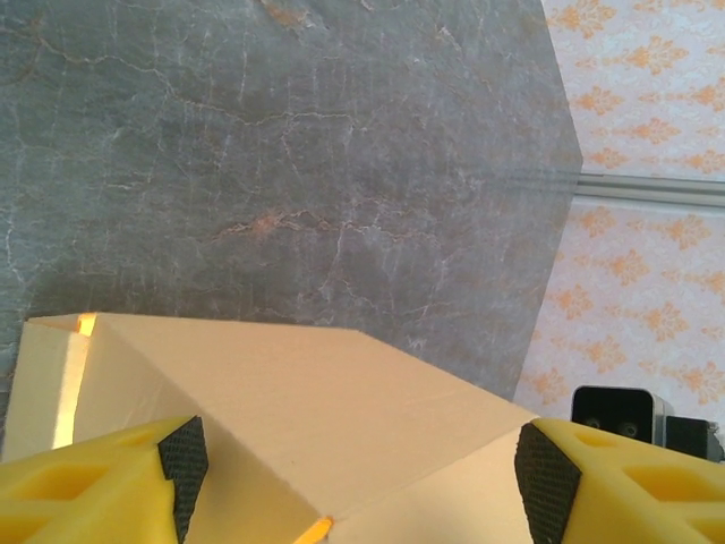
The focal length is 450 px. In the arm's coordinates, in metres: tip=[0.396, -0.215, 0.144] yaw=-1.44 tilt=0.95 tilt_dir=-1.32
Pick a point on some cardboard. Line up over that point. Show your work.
Cardboard: at (331, 425)
Going straight down, the gripper lands at: (172, 342)
Gap right in the image: about 0.010 m
Gap up in the image: about -0.012 m
Image right, in the arm's axes = (cos(yaw), sin(yaw)) = (cos(-1.44), sin(-1.44)) = (0.130, -0.991)
Image up, in the arm's axes = (-sin(yaw), cos(yaw)) = (0.991, 0.130)
Move = gap right * image right + gap up * image up = 0.010 * (0.130, -0.991) + (-0.012) * (0.991, 0.130) = (-0.011, -0.011) m
Target = tip + move = (0.396, -0.215) + (-0.011, -0.011) = (0.385, -0.226) m
Length of the move = sqrt((-0.011)^2 + (-0.011)^2) = 0.016 m
Lined up already (within 0.02 m)? 0.016 < 0.02, so yes
